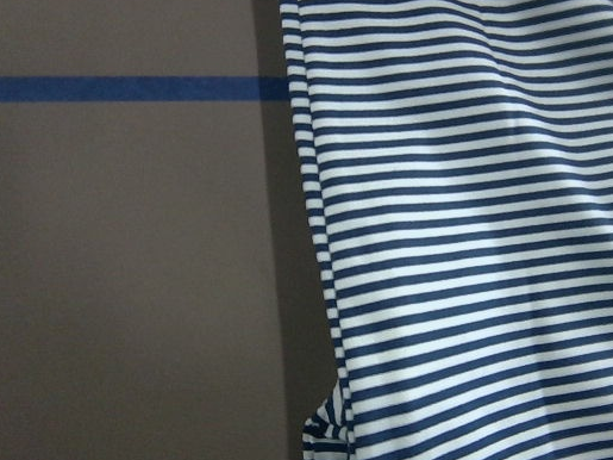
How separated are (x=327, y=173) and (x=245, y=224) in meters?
0.036

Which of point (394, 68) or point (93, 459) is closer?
point (93, 459)

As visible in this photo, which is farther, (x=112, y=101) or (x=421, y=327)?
(x=112, y=101)

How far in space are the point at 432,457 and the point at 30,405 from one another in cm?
13.3

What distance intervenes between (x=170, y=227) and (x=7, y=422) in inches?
3.27

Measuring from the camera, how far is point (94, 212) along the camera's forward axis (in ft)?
0.664

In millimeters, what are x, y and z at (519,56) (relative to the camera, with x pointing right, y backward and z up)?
(86, -222, 70)

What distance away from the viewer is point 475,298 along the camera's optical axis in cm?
19.3

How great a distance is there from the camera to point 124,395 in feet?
0.618

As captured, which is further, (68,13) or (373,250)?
(68,13)

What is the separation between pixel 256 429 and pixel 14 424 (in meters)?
0.079

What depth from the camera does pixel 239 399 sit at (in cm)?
19.0

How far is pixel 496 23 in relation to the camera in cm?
22.4

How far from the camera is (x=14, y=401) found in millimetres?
186

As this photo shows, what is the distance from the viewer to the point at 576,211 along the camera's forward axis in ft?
0.663

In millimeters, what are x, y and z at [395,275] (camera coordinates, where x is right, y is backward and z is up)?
(30, -186, -16)

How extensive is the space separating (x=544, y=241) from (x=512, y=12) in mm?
95

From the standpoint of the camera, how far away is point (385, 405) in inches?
6.81

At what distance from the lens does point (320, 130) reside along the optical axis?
0.201 m

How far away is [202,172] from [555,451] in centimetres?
16.1

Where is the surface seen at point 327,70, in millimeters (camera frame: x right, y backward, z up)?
(8, -209, 59)
